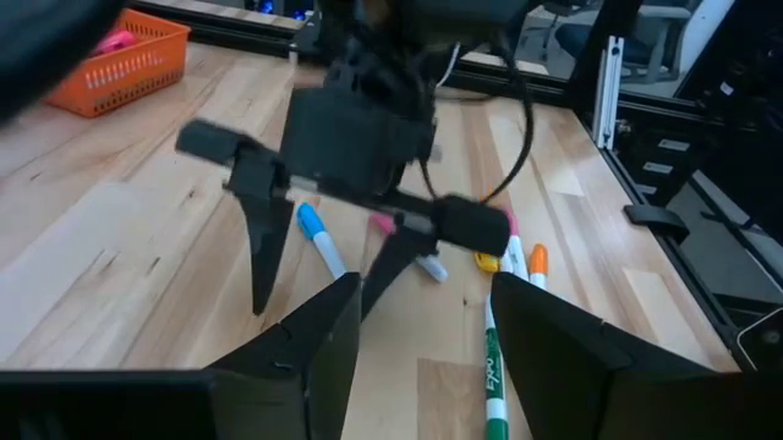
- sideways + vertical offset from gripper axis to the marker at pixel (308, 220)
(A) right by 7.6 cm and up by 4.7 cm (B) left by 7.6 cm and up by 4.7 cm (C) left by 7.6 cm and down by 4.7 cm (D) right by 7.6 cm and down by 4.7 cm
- (C)
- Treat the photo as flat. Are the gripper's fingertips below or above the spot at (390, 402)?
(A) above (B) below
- (A)
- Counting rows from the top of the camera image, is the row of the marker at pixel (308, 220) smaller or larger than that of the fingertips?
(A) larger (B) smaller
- (B)
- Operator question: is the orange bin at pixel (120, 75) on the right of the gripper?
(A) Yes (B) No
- (B)
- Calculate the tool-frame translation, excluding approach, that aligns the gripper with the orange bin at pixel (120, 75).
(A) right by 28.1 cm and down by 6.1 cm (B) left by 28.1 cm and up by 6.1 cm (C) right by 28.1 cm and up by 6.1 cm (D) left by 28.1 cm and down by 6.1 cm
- (B)
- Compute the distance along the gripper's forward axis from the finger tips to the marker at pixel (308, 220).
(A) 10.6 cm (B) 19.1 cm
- (B)
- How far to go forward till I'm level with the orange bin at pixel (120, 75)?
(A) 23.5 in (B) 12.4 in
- (B)
